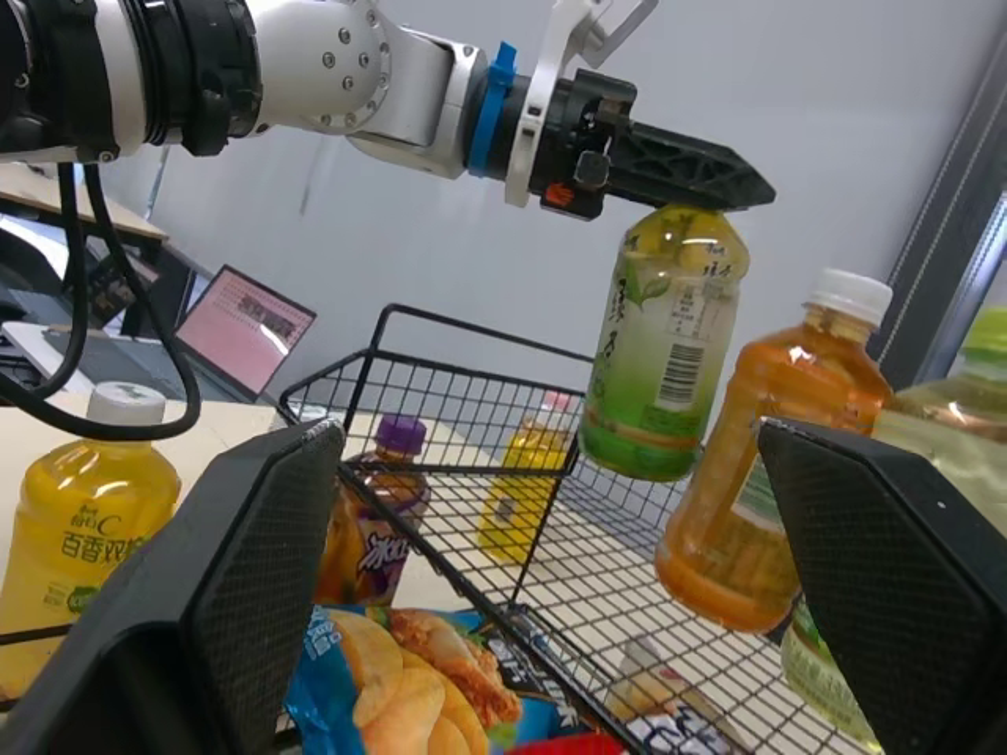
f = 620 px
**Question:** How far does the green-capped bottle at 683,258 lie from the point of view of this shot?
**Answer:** Depth: 0.259 m.

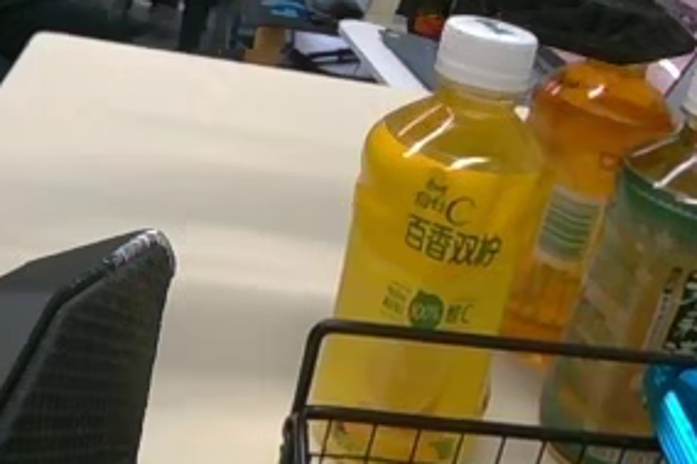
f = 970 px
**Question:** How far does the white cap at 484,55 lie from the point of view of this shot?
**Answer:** Depth: 0.301 m.

